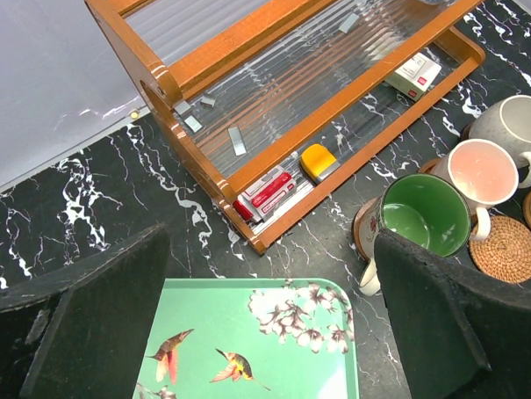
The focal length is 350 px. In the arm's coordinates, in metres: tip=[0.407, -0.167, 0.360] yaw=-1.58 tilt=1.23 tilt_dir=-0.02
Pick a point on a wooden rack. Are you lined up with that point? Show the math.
Wooden rack: pixel (164, 86)
Where the gripper would land if lowered vertically: (266, 293)
Gap right in the image ~ -0.069 m
Gap up in the image ~ 0.108 m
Image right, in the arm's axes = (cos(yaw), sin(yaw)) = (cos(-1.58), sin(-1.58)) = (-0.009, -1.000)
Image up, in the arm's axes = (-sin(yaw), cos(yaw)) = (1.000, -0.009)
Move = gap right * image right + gap up * image up = -0.069 * (-0.009, -1.000) + 0.108 * (1.000, -0.009) = (0.109, 0.068) m
New position = tip + move = (0.407, -0.167) + (0.109, 0.068) = (0.516, -0.099) m
Length of the move = sqrt(0.109**2 + 0.068**2) = 0.128 m
Lined up (within 0.02 m)? 0.128 >= 0.02, so no
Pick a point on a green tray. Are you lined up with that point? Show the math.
Green tray: pixel (287, 328)
Where the gripper would land if lowered vertically: (266, 293)
Gap right in the image ~ 0.027 m
Gap up in the image ~ -0.044 m
Image right, in the arm's axes = (cos(yaw), sin(yaw)) = (cos(-1.58), sin(-1.58)) = (-0.009, -1.000)
Image up, in the arm's axes = (-sin(yaw), cos(yaw)) = (1.000, -0.009)
Move = gap right * image right + gap up * image up = 0.027 * (-0.009, -1.000) + (-0.044) * (1.000, -0.009) = (-0.044, -0.027) m
New position = tip + move = (0.407, -0.167) + (-0.044, -0.027) = (0.363, -0.194) m
Length of the move = sqrt((-0.044)**2 + (-0.027)**2) = 0.052 m
Lined up (within 0.02 m)? 0.052 >= 0.02, so no
